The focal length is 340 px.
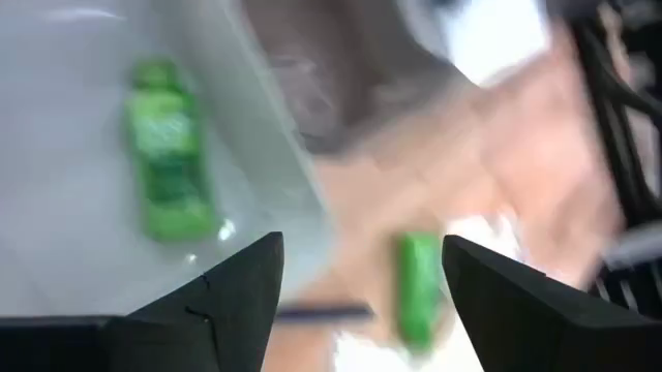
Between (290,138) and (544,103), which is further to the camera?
(544,103)

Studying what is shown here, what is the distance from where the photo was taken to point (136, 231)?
196 millimetres

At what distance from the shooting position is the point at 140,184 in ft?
0.648

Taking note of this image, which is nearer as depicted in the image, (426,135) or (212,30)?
(212,30)

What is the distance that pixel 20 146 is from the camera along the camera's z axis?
0.558 ft

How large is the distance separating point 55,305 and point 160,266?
0.052 metres

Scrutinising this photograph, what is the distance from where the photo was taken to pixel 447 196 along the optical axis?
341 mm

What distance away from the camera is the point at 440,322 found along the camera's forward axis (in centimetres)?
32.6

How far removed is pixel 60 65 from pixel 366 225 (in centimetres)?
22.8

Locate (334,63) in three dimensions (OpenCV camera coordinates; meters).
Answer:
(0.001, -0.103, 0.274)

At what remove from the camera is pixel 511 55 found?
28.4 centimetres

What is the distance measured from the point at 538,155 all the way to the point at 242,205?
1.300ft

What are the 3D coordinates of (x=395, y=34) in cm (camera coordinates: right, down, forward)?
(4.6, -11.6, 24.9)

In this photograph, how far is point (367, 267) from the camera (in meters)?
0.285

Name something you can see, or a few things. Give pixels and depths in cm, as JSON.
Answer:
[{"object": "green bottle", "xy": [166, 155], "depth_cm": 18.6}]

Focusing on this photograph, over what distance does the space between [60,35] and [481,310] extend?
23.8 centimetres

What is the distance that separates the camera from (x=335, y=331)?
0.265 m

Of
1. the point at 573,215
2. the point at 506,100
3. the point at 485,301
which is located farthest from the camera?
the point at 573,215
